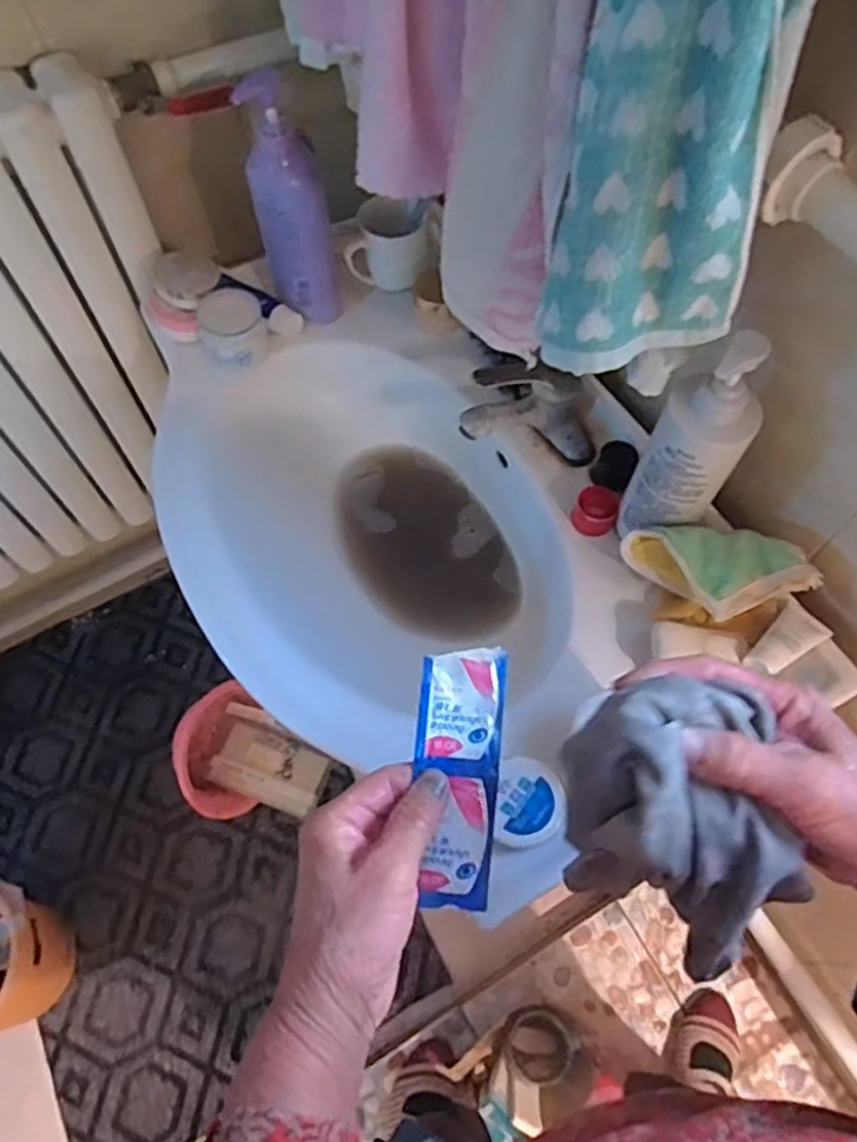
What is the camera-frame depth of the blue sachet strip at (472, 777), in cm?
39.9
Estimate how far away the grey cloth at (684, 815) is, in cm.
34.6
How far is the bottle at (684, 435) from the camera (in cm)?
63.7
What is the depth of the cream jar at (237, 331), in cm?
88.8
